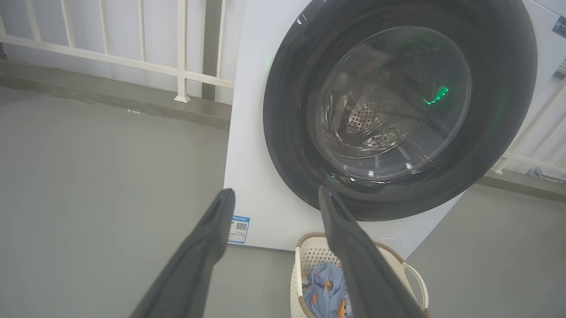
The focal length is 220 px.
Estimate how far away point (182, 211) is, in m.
0.658
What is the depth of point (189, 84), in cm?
115.4
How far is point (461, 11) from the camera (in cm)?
29.6
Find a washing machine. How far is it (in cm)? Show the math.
Pixel: (388, 85)
Edges: (230, 128), (518, 128)
Size in pixels = 518 - 230 = 288 px
Actual size ~ 53.6 cm
Depth = focal length * actual size / size in pixels = 220 * 53.6 / 288 = 40.9 cm
